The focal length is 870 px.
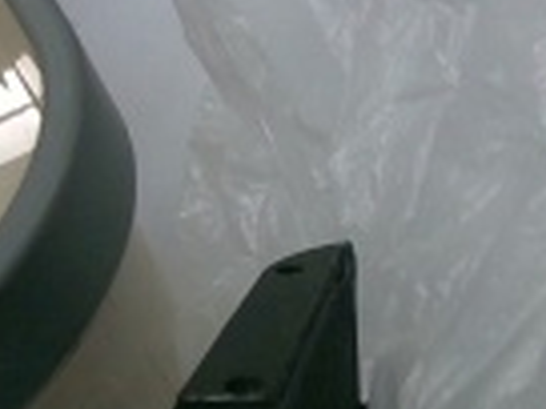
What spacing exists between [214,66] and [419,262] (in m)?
0.078

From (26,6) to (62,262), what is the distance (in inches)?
1.33

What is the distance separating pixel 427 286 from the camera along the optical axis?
0.584 feet

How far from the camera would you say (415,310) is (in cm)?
17.6

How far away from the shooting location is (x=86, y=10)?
0.255m

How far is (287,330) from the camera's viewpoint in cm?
8.6

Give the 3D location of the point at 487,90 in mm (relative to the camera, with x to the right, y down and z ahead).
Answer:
(50, -27, 201)

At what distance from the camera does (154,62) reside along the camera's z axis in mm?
237

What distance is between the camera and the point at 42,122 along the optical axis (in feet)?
0.323

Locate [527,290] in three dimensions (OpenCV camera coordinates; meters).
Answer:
(0.052, 0.018, 0.172)

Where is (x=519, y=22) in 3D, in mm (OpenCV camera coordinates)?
(61, -46, 211)

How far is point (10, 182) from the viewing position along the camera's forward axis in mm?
218

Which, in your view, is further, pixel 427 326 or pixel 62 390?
pixel 427 326

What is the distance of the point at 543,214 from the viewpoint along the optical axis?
18.0cm

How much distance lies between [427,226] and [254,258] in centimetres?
3.8

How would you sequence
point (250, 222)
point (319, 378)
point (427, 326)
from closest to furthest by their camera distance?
point (319, 378) < point (427, 326) < point (250, 222)

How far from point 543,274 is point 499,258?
1.0 centimetres

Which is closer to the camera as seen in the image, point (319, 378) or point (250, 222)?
point (319, 378)

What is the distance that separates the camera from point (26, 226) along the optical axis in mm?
90

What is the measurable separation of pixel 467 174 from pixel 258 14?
2.83 inches

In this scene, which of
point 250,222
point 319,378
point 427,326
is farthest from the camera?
point 250,222
